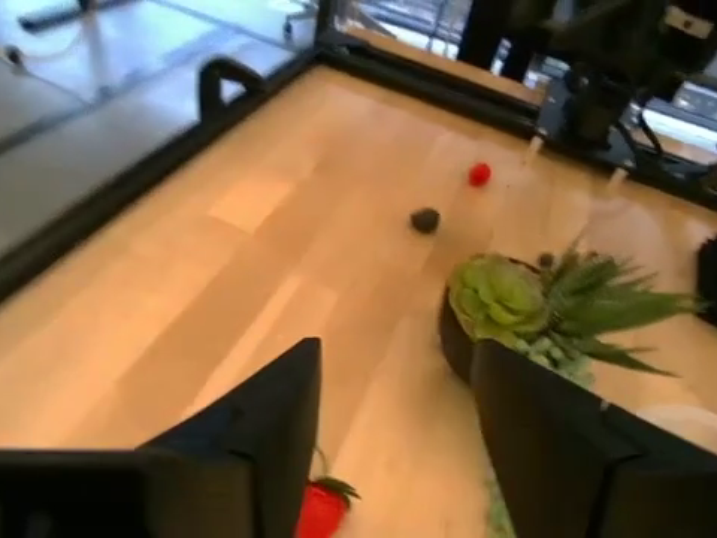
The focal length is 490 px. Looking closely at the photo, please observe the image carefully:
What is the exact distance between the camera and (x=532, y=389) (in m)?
0.082

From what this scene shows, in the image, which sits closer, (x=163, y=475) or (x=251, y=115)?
(x=163, y=475)

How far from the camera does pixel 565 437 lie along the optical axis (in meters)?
0.071

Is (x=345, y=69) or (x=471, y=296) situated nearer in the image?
(x=471, y=296)

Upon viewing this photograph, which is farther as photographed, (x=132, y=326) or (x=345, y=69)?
(x=345, y=69)

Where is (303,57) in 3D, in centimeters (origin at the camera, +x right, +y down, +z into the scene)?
(-7.3, -28.0, 64.2)

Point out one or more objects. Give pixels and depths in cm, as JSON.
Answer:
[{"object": "strawberry", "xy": [321, 505], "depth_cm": 25.8}]

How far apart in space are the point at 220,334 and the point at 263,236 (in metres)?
0.106

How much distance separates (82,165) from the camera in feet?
5.873

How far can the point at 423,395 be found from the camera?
1.106 feet

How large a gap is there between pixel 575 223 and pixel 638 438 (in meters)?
0.508

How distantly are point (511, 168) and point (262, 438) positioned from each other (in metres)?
0.567

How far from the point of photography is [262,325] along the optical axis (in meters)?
0.352

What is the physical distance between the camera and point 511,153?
0.604 metres

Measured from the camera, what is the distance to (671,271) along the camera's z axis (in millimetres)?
498

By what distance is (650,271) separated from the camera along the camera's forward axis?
49.1cm

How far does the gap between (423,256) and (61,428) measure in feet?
0.985

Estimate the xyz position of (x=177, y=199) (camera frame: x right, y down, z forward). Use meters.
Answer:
(-0.160, -0.061, 0.425)
